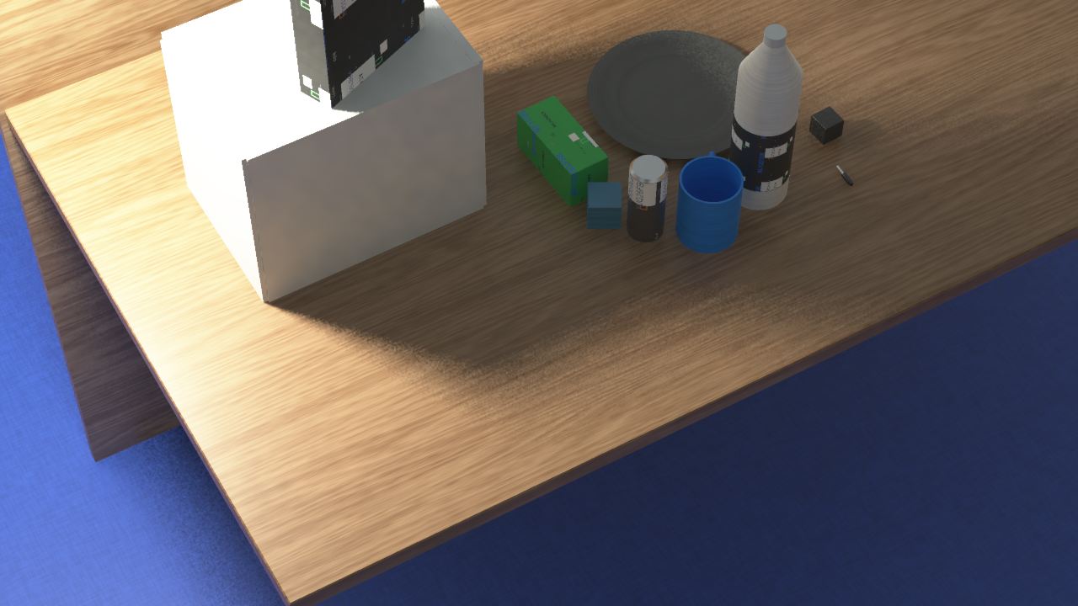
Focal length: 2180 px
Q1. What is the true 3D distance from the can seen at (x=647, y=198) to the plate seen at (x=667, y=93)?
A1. 0.31m.

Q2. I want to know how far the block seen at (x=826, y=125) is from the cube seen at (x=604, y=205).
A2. 0.37m.

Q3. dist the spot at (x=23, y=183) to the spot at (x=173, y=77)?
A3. 0.54m.

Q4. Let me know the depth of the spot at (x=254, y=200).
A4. 2.84m.

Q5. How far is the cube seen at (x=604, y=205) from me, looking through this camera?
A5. 3.05m.

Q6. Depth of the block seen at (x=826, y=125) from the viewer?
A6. 3.16m.

